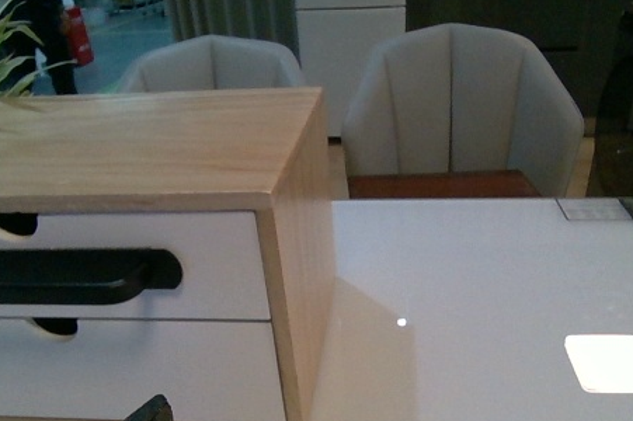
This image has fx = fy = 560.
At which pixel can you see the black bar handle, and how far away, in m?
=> x=32, y=275, 0.347m
